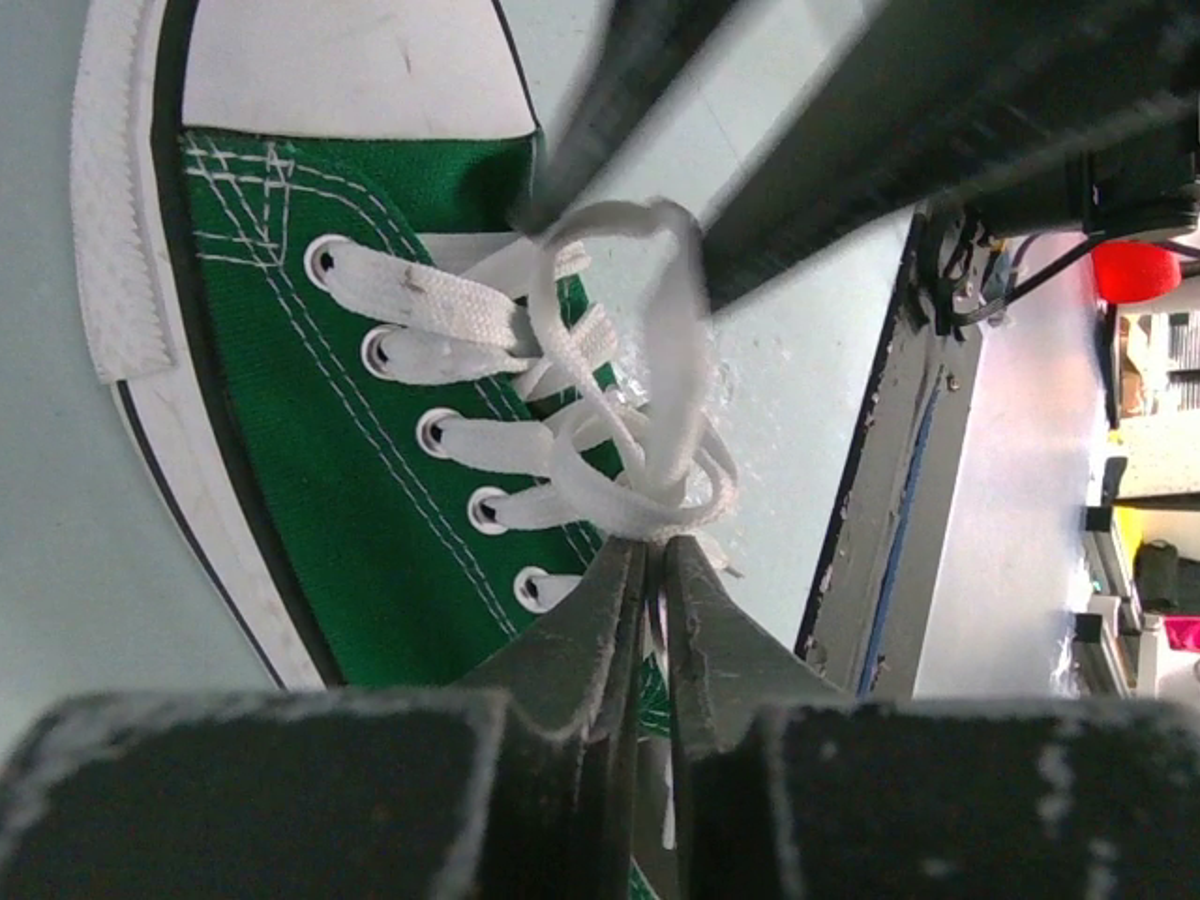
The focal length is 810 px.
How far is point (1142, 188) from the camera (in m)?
0.428
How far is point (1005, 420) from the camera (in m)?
0.594
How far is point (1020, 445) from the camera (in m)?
0.626
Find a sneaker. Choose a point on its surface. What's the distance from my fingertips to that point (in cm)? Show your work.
Where the fingertips would meet: at (652, 548), depth ≈ 14.9 cm
Sneaker: at (310, 132), depth ≈ 13.1 cm
Forward = object depth − fingertip depth = 13.1 − 14.9 = -1.8 cm
Right of the fingertips ≈ -5.5 cm
Down from the fingertips ≈ -7.0 cm
Straight-line distance = √(forward² + right² + down²) = √((-1.8)² + (-5.5)² + (-7.0)²) = 9.1 cm
